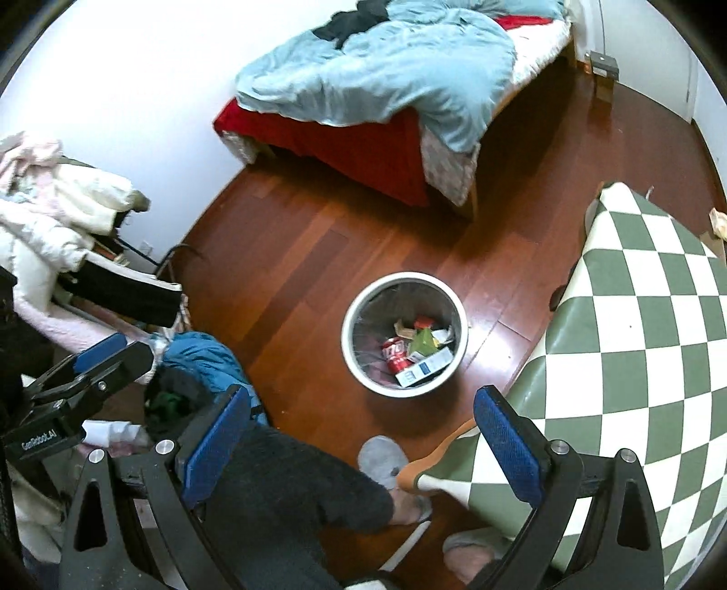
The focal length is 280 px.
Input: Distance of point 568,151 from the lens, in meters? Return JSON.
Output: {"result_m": 0.842}
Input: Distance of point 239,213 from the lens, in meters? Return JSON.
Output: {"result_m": 1.459}
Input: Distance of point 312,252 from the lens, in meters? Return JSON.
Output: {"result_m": 1.098}
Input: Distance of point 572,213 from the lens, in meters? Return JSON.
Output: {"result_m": 0.750}
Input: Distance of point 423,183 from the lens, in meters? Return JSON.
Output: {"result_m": 0.761}
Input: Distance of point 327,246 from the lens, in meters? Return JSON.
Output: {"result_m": 1.080}
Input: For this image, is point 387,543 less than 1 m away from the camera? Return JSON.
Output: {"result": true}
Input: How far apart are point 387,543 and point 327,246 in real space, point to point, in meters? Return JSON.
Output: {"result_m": 1.055}
